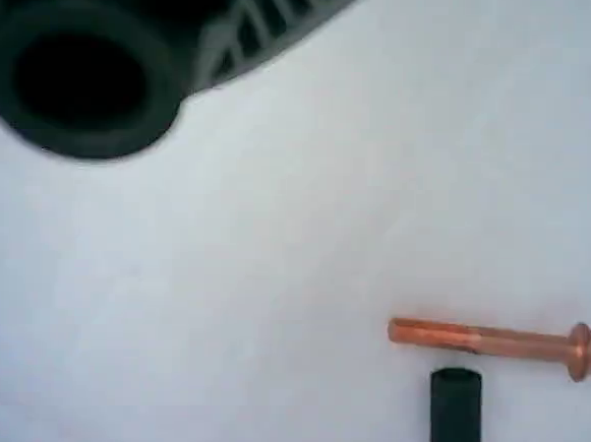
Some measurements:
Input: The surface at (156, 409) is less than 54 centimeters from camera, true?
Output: yes
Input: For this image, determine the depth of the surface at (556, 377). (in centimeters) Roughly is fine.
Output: around 31 centimeters
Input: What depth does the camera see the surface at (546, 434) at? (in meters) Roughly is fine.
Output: around 0.31 meters
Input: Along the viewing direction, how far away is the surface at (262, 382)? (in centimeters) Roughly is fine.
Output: around 32 centimeters
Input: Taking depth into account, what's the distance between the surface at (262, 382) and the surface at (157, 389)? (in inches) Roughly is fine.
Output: around 3 inches
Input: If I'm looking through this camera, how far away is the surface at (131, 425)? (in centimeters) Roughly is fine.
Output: around 31 centimeters
